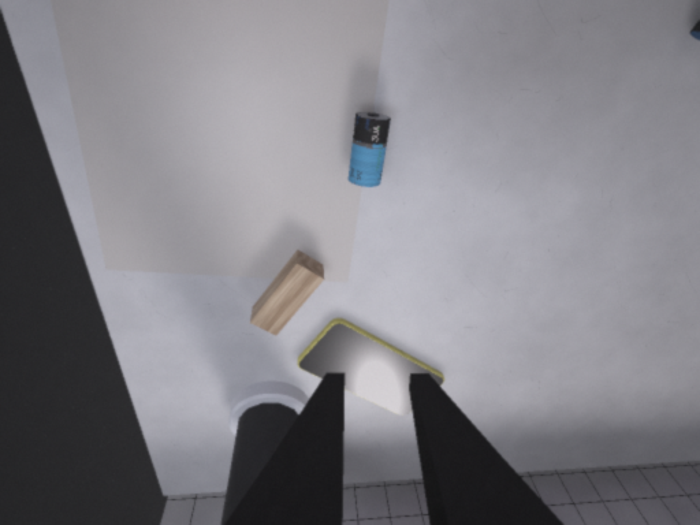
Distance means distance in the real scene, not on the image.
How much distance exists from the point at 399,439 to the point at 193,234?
0.359 meters

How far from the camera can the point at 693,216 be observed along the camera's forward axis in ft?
1.272

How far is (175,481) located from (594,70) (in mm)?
623

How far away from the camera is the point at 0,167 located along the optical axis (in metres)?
1.008

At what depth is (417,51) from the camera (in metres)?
0.293

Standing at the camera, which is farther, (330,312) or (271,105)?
(330,312)

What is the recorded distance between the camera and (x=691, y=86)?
324 mm

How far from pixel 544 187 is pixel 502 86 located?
9.9 cm

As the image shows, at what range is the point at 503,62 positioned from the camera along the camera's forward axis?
0.302 m

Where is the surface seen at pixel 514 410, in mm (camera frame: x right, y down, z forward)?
(205, 184, 512)

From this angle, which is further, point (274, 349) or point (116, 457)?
point (116, 457)

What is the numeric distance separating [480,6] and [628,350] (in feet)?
1.341

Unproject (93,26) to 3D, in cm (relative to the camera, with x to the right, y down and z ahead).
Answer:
(-16.6, -15.3, 26.8)

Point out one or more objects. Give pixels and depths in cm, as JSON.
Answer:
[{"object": "phone", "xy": [365, 364], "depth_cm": 43.6}, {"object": "battery", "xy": [368, 148], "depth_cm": 29.9}, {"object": "block", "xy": [287, 293], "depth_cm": 36.0}]

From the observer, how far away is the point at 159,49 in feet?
0.911

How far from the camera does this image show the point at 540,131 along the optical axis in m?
0.332

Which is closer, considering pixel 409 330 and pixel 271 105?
pixel 271 105

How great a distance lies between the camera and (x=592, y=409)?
0.525 meters
